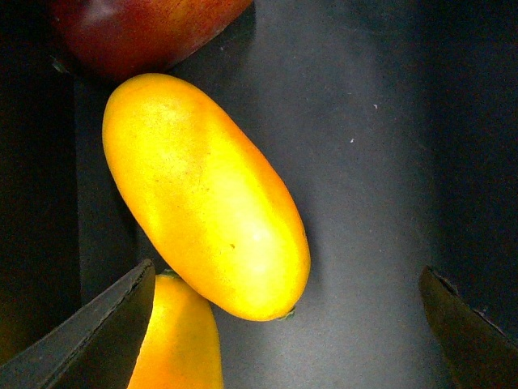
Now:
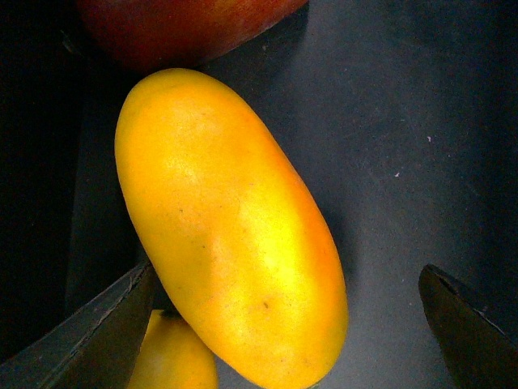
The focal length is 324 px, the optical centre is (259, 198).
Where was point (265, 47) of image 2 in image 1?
[222, 48]
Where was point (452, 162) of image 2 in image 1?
[400, 124]
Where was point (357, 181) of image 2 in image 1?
[317, 151]
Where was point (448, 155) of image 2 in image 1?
[395, 118]
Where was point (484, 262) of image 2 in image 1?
[441, 207]
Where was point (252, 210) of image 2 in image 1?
[213, 172]
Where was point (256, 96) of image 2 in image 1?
[219, 91]
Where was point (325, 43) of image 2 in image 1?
[273, 37]
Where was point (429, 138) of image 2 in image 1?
[375, 106]
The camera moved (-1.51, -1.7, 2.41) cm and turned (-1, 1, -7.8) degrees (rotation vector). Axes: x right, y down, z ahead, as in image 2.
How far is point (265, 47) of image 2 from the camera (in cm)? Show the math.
Same point in image 1: (222, 48)
Lens distortion: small
With the camera's turn undone = (222, 48) rotated by (1, -1, 7.8) degrees = (237, 37)
Disparity in x = 237 − 265 = -28 px
Pixels from centre = 237 − 259 = -22 px
Depth = (focal length × move right − pixels from centre × move ahead) / disparity = (324 × (-1.51) − (-22) × 2.41) / (-28) = (-489.24 − (-53.02)) / (-28) = -436.22 / (-28) = 15.6 cm
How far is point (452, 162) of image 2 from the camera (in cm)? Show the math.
Same point in image 1: (400, 124)
Lens distortion: small
With the camera's turn undone = (400, 124) rotated by (1, -1, 7.8) degrees = (403, 138)
Disparity in x = 403 − 452 = -49 px
Pixels from centre = 403 − 259 = 144 px
Depth = (focal length × move right − pixels from centre × move ahead) / disparity = (324 × (-1.51) − 144 × 2.41) / (-49) = (-489.24 − 347.04) / (-49) = -836.28 / (-49) = 17.1 cm
